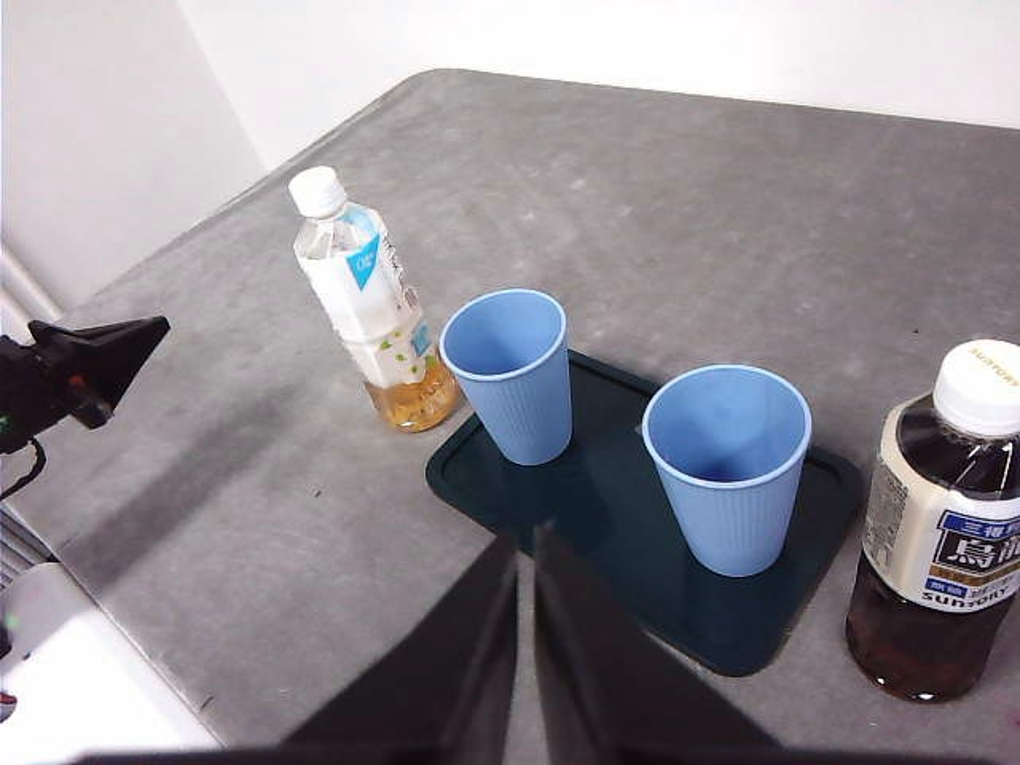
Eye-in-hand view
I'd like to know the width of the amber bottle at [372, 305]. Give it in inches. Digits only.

2

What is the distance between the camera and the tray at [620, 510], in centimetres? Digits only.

47

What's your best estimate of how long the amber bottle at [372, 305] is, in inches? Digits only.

8

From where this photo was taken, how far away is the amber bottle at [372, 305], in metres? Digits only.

0.48

